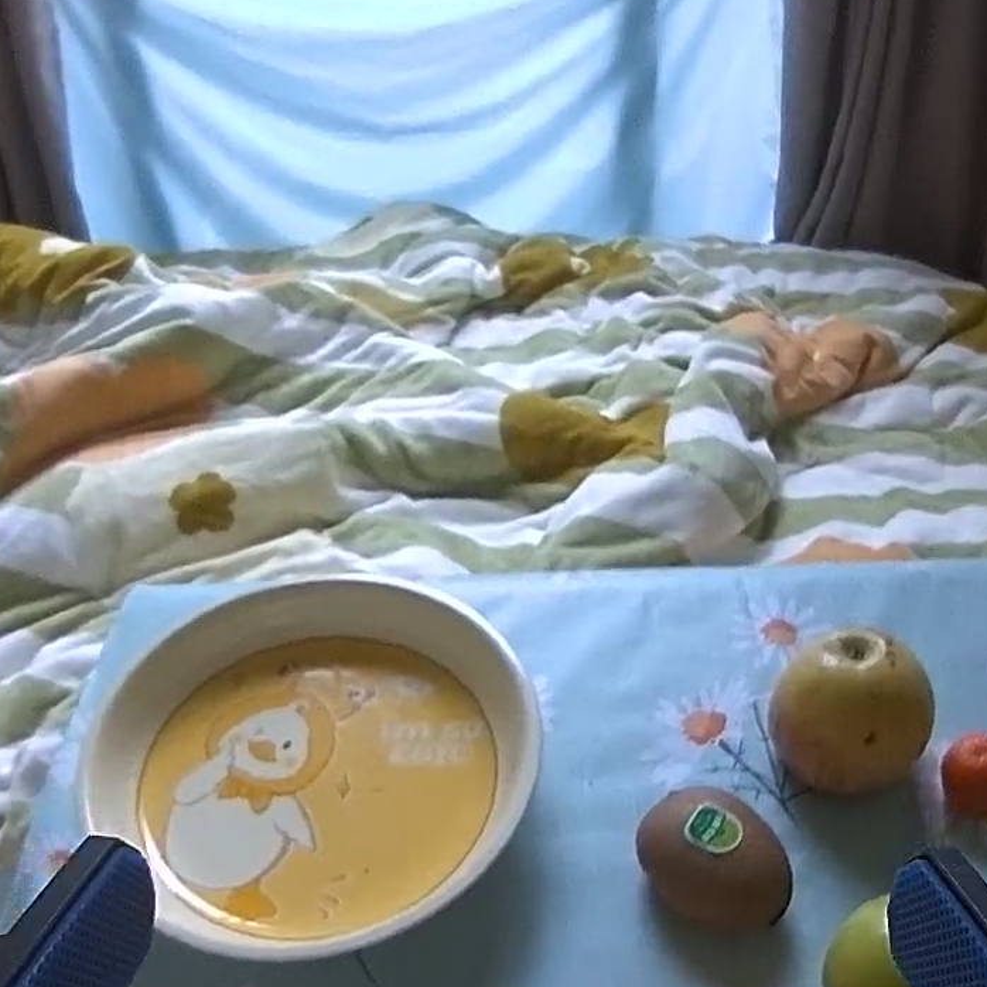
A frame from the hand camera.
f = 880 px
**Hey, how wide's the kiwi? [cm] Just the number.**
5.0

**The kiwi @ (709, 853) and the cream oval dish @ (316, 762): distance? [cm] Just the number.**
17.4

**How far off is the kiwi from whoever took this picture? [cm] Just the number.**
30.3

